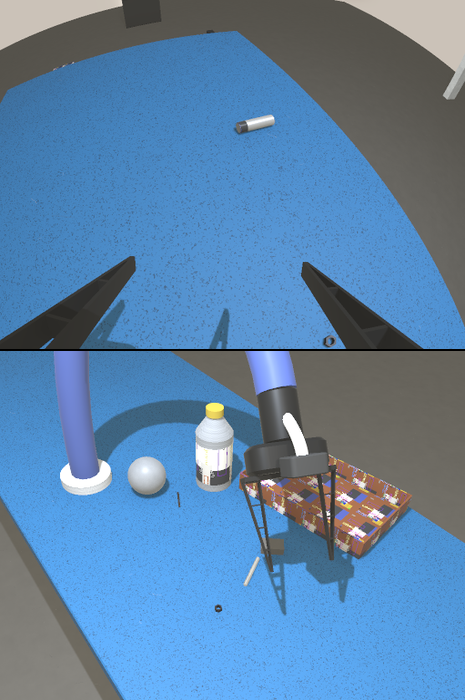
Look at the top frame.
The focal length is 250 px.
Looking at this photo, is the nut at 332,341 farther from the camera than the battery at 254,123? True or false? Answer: False.
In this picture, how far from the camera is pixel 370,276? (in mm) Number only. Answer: 210
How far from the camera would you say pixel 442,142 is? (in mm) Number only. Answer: 1441
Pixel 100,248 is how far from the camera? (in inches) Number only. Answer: 8.4
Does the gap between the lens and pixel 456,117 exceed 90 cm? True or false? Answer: True.
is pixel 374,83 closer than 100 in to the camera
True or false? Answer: True.
